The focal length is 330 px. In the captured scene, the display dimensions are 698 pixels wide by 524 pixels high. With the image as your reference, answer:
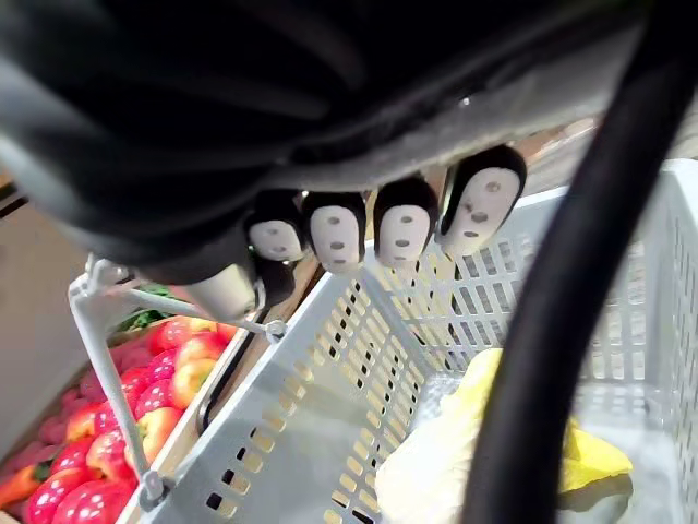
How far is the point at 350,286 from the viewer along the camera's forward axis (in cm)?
30.2

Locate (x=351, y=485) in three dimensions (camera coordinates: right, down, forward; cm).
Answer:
(0.9, 16.7, 26.2)

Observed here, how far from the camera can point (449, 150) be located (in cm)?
6.1

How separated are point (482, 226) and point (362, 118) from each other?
49 mm

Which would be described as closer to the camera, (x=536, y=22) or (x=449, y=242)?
(x=536, y=22)

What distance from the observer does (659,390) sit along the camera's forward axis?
0.240 metres

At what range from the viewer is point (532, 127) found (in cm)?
6.0

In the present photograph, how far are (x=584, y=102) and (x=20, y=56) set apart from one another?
0.273 feet

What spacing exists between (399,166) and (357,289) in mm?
246

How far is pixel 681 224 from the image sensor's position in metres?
0.160

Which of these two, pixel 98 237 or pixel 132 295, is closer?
pixel 98 237

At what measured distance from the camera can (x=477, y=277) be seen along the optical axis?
10.64 inches

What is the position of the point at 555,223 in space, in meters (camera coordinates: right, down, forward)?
(0.032, -0.008, 0.050)

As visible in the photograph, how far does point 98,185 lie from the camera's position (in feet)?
0.182

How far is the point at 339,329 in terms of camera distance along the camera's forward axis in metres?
0.290

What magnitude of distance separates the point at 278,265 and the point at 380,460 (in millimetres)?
253

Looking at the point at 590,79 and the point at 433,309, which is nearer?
the point at 590,79
